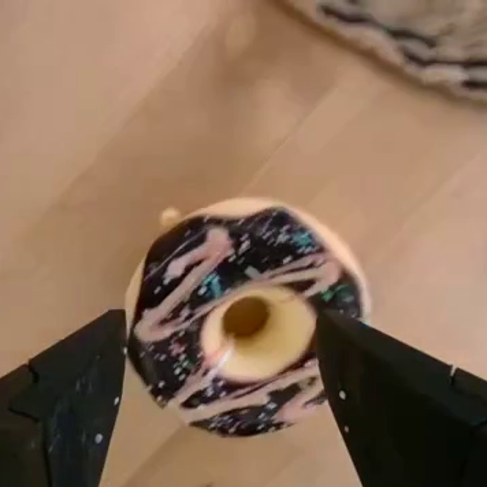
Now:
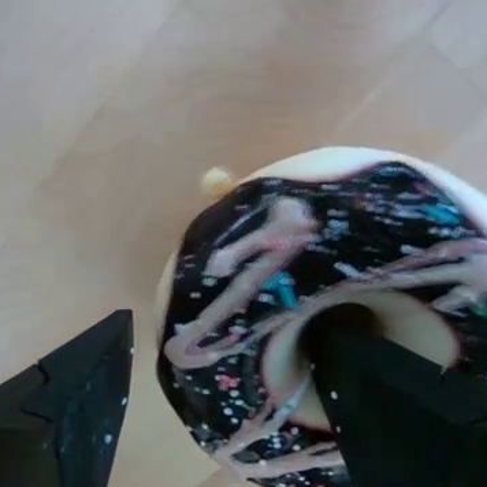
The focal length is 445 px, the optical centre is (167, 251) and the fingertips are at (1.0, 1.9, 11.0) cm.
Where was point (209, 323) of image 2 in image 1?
[166, 308]
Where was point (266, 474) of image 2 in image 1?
[202, 416]
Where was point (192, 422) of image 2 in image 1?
[152, 382]
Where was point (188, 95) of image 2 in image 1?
[147, 163]
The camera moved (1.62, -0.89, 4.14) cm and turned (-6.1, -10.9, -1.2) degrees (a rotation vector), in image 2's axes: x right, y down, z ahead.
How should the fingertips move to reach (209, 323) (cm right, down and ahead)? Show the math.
Same point in image 1: (166, 308)
Lens distortion: small
Without the rotation = (166, 308) rotated by (6.1, 10.9, 1.2) degrees = (251, 262)
Disparity in y = 262 − 323 = -61 px
Pixels from centre = 262 − 251 = 11 px
Depth = (focal length × move down − pixels from centre × move ahead) / disparity = (445 × (-0.89) − 11 × 4.14) / (-61) = (-396.05 − 45.54) / (-61) = -441.59 / (-61) = 7.2 cm
Right of the camera = (x − centre x) × depth / focal length = (209 − 167) × 7.2 / 445 = 0.7 cm
Down from the camera = (y − centre y) × depth / focal length = (323 − 251) × 7.2 / 445 = 1.2 cm
From the fingertips = (right, down, depth) − fingertips = (0.7, 1.2, 7.2) − (1.0, 1.9, 11.0) = (-0.3, -0.7, -3.8) cm
Between the fingers? no
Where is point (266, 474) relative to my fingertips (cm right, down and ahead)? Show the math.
Same point in image 1: (202, 416)
Lens distortion: small
Without the rotation = (202, 416) rotated by (6.1, 10.9, 1.2) degrees = (284, 370)
Disparity in y = 370 − 474 = -104 px
Pixels from centre = 370 − 251 = 119 px
Depth = (focal length × move down − pixels from centre × move ahead) / disparity = (445 × (-0.89) − 119 × 4.14) / (-104) = (-396.05 − 492.66) / (-104) = -888.71 / (-104) = 8.5 cm
Right of the camera = (x − centre x) × depth / focal length = (266 − 167) × 8.5 / 445 = 1.9 cm
Down from the camera = (y − centre y) × depth / focal length = (474 − 251) × 8.5 / 445 = 4.3 cm
From the fingertips = (right, down, depth) − fingertips = (1.9, 4.3, 8.5) − (1.0, 1.9, 11.0) = (0.9, 2.4, -2.5) cm
Between the fingers? maybe
